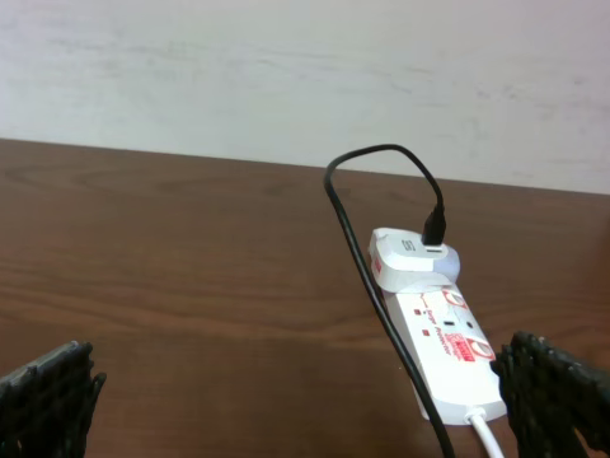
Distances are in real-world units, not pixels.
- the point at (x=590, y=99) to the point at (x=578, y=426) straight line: 68cm
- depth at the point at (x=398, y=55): 55cm
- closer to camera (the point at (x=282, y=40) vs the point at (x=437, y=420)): the point at (x=437, y=420)
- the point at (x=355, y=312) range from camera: 36cm
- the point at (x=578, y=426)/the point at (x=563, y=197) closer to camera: the point at (x=578, y=426)
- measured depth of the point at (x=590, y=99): 60cm
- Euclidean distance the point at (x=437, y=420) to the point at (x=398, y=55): 45cm
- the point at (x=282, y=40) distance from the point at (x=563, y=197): 48cm
